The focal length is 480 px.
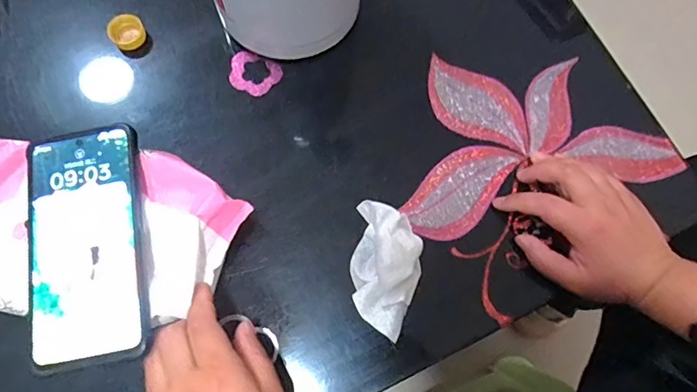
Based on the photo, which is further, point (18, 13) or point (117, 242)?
point (18, 13)

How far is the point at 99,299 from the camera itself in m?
0.32

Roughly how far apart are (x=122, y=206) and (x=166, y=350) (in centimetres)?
10.3

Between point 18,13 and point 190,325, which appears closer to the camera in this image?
point 190,325

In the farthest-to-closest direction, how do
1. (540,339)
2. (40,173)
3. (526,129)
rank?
(540,339) → (526,129) → (40,173)

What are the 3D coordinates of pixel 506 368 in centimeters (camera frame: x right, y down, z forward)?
(25.0, 27.3, 76.2)

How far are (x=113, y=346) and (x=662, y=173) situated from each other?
0.46 metres

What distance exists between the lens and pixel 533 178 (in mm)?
397

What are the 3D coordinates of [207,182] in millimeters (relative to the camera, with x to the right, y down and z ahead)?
(-103, -9, 351)

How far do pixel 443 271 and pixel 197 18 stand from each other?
367mm

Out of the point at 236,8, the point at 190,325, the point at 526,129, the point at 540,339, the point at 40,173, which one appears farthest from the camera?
the point at 540,339

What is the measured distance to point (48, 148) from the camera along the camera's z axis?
0.35 m

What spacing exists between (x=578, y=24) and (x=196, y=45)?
372mm

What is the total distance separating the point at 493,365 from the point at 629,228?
0.50m

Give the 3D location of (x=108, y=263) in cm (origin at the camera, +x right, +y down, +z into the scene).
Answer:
(-16.2, 4.6, 32.5)

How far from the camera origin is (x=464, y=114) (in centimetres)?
43.8

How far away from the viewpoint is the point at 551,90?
17.49 inches

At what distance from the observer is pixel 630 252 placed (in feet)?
1.18

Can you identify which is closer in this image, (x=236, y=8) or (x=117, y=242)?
(x=117, y=242)

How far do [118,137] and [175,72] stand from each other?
11.1 cm

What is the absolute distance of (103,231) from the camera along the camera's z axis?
13.01 inches

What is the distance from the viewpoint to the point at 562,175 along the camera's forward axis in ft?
1.23

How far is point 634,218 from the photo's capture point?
0.38 m
